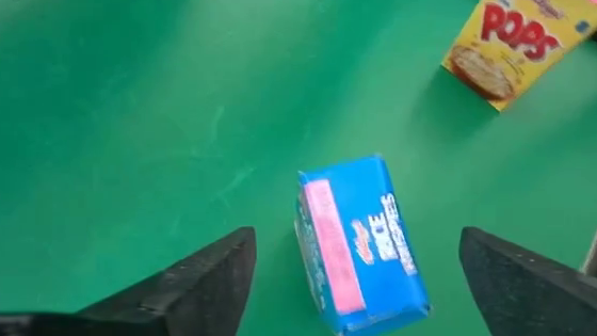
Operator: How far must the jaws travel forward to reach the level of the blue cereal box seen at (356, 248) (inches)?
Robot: 1 inch.
